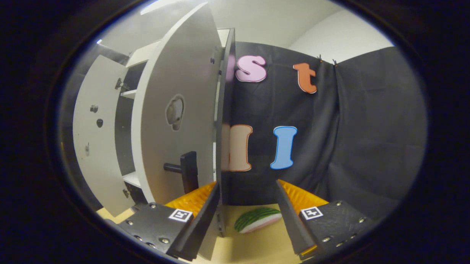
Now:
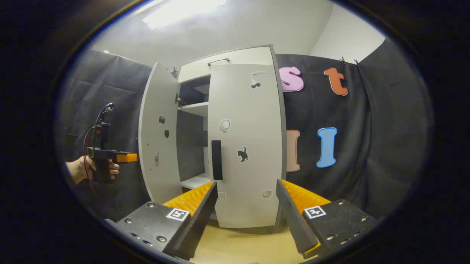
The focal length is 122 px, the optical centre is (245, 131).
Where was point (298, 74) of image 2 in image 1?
[262, 64]
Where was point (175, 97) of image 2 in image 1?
[116, 83]
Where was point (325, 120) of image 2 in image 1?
[285, 117]
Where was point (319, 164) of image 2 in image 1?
[273, 165]
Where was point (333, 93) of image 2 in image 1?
[300, 89]
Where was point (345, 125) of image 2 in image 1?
[307, 125]
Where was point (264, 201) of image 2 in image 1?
hidden
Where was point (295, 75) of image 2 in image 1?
[258, 65]
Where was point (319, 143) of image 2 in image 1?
[274, 142]
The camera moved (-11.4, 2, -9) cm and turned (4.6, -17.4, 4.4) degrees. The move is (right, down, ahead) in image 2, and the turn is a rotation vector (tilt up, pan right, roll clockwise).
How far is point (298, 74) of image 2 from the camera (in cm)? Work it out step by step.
Match in image 1: (262, 64)
Lens distortion: too large to triangulate
Depth ≈ 77.8 cm
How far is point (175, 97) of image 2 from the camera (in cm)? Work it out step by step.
Match in image 1: (116, 83)
Lens distortion: too large to triangulate
Depth ≈ 54.3 cm
